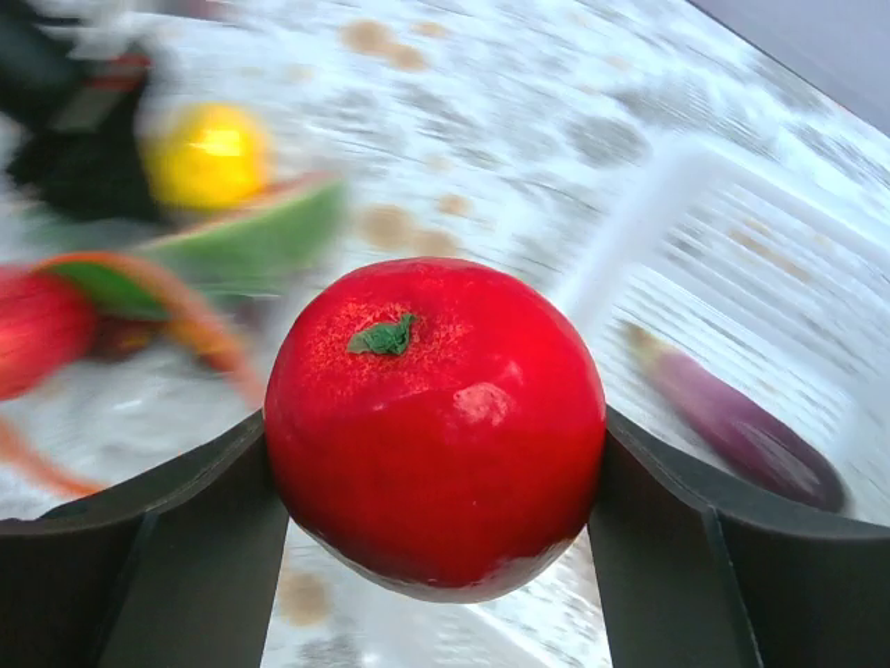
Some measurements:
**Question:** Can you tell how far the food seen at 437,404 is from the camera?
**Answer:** The food seen at 437,404 appears at a camera distance of 97 millimeters.

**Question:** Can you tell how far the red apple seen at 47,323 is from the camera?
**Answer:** The red apple seen at 47,323 appears at a camera distance of 265 millimeters.

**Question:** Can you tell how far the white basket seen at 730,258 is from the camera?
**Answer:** The white basket seen at 730,258 appears at a camera distance of 420 millimeters.

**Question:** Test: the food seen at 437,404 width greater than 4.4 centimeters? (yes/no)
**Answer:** Yes.

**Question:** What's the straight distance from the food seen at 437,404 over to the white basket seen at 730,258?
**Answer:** In the real scene, the food seen at 437,404 and the white basket seen at 730,258 are separated by 399 millimeters, point to point.

